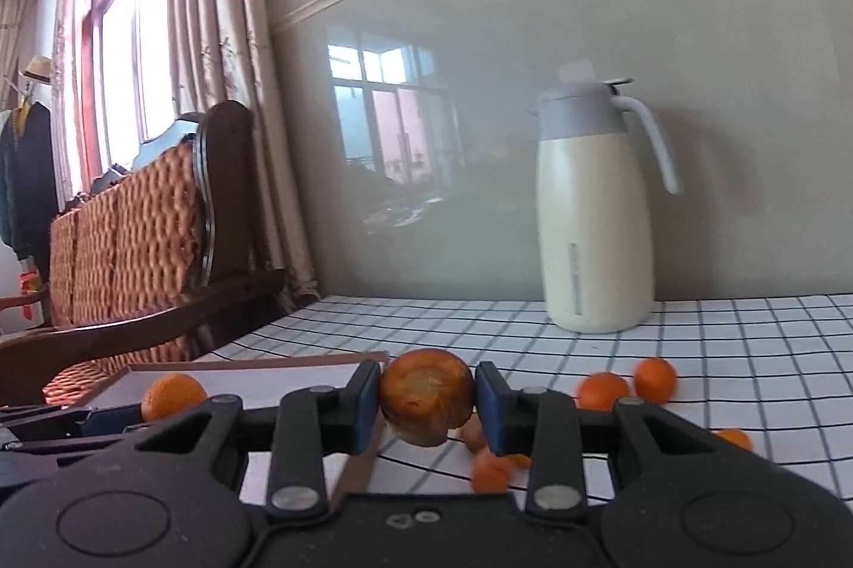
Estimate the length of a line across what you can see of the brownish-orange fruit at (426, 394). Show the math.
Real span ~ 2.9 cm
Edges: (426, 348), (426, 447)
Span in pixels = 447 - 348 = 99 px
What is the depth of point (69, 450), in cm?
11.5
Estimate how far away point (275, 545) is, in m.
0.05
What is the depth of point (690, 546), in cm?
4.1
